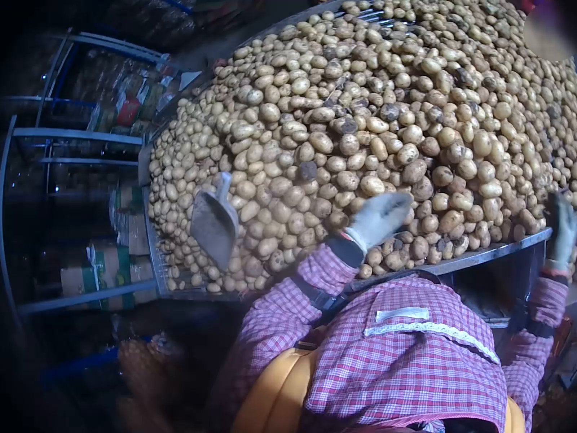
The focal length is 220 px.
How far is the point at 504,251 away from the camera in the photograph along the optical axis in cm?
33.9

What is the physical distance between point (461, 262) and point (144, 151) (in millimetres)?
1435

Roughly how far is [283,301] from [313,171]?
307 millimetres

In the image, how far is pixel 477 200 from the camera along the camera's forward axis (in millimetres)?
397

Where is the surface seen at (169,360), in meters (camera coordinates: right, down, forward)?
(-0.757, 0.881, 1.014)

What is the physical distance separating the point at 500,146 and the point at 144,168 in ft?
4.818

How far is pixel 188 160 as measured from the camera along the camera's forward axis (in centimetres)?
71.3

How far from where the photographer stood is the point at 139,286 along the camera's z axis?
47.46 inches

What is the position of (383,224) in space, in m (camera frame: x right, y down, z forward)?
(0.167, 0.013, 0.366)

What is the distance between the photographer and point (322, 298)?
38.1 cm

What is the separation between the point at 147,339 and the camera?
3.523ft

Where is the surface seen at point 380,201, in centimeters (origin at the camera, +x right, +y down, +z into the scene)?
(16.7, -2.9, 38.1)

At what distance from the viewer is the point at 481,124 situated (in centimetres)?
35.9

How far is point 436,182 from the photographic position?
1.359 feet

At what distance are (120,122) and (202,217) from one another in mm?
2082

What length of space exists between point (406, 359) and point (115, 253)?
1564 mm

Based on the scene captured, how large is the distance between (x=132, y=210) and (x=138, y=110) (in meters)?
1.350

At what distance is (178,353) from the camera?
3.613 feet
